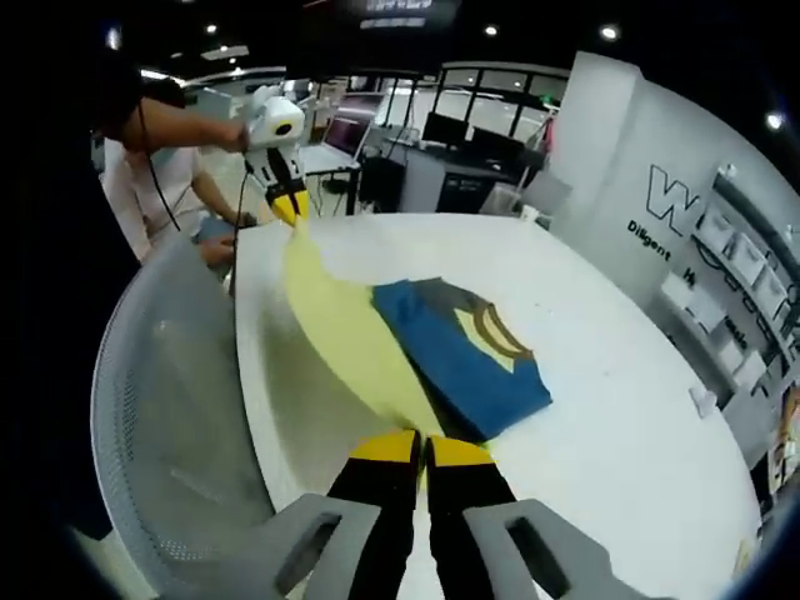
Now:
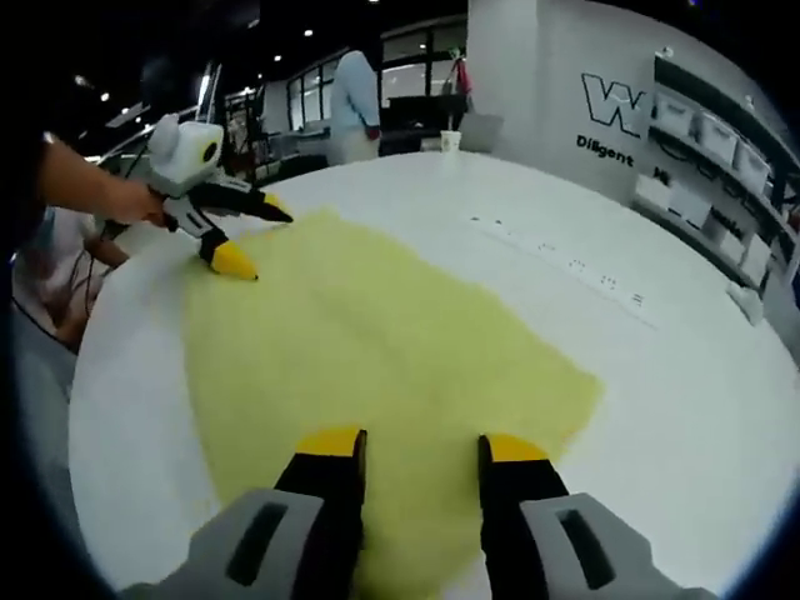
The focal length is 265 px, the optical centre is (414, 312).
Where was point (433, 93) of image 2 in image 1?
[516, 136]
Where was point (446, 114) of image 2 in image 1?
[524, 165]
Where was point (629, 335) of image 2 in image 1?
[591, 388]
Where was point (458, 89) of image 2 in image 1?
[540, 146]
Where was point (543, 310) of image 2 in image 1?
[555, 365]
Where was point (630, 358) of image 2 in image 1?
[587, 396]
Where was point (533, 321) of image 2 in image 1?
[550, 368]
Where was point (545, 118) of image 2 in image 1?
[607, 196]
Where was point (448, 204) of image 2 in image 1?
[523, 287]
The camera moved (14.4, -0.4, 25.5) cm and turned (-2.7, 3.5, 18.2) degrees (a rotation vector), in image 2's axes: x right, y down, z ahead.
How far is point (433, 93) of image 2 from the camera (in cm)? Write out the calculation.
Match in image 1: (516, 136)
Lens distortion: too large to triangulate
Estimated depth ≈ 262.3 cm
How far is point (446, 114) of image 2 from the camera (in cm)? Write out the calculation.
Match in image 1: (524, 165)
Lens distortion: too large to triangulate
Estimated depth ≈ 192.9 cm
